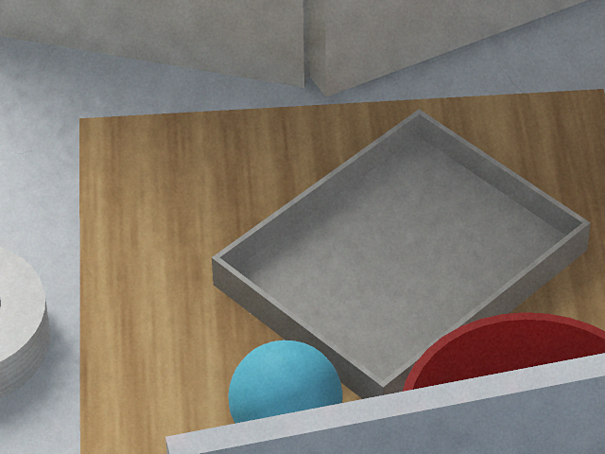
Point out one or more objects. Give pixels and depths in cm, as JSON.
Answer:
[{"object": "tray", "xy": [399, 253], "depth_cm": 85.4}]

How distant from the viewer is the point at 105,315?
838 mm

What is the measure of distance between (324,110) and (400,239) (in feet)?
0.264

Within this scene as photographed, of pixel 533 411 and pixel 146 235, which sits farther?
pixel 146 235

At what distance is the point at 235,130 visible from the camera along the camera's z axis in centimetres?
90.5

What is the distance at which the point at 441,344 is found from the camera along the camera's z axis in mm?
719

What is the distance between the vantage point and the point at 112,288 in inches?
33.34

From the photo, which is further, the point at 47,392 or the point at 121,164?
the point at 121,164

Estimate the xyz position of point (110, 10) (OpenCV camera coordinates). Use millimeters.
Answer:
(-79, -88, 920)

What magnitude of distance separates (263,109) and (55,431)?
180 millimetres

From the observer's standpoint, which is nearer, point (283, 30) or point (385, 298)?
point (385, 298)

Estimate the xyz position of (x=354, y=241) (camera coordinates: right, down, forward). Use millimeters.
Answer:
(20, 6, 858)

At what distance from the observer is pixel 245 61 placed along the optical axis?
3.021 feet

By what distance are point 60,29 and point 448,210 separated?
0.611 ft

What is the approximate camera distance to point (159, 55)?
0.931 m

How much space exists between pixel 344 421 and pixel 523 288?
12.66 inches

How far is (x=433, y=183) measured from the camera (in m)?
0.879

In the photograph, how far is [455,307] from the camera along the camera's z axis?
834 millimetres
